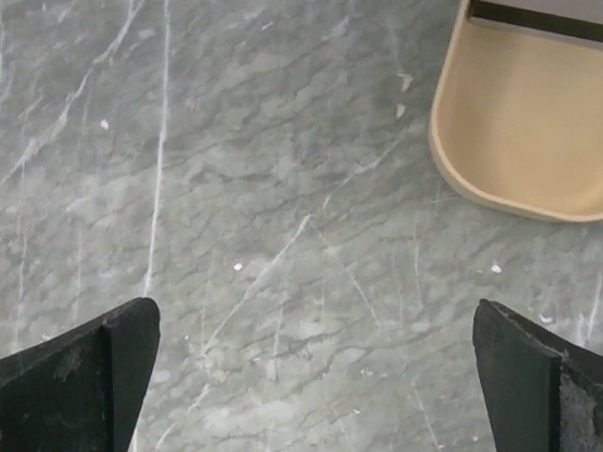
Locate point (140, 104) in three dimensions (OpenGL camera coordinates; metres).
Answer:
(-0.088, 0.066, -0.305)

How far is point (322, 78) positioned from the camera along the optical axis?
28.9cm

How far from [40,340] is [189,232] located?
10.5cm

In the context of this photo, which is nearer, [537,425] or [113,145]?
[537,425]

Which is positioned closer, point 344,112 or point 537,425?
point 537,425

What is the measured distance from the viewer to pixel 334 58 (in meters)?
0.289

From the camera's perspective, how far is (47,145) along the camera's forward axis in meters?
0.314

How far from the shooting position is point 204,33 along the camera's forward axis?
0.301 m

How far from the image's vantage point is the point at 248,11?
0.974ft

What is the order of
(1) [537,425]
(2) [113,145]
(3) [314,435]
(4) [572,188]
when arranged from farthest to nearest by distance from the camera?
(2) [113,145]
(3) [314,435]
(4) [572,188]
(1) [537,425]

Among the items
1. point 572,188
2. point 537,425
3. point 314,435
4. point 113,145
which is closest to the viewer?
point 537,425

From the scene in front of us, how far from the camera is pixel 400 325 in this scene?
0.279 m

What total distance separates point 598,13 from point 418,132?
0.317 ft

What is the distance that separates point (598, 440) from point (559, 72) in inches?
9.26

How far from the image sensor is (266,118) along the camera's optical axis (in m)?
0.294

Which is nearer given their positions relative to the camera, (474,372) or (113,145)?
(474,372)

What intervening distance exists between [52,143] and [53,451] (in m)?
0.253

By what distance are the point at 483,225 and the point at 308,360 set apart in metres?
0.115

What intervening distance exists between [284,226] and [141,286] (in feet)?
0.282

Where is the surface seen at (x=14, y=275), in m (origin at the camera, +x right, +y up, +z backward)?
(-0.161, -0.028, -0.315)

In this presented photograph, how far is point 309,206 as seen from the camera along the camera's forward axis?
0.946ft

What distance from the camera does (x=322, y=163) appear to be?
288 millimetres

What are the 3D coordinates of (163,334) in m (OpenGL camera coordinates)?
(-0.074, -0.059, -0.299)
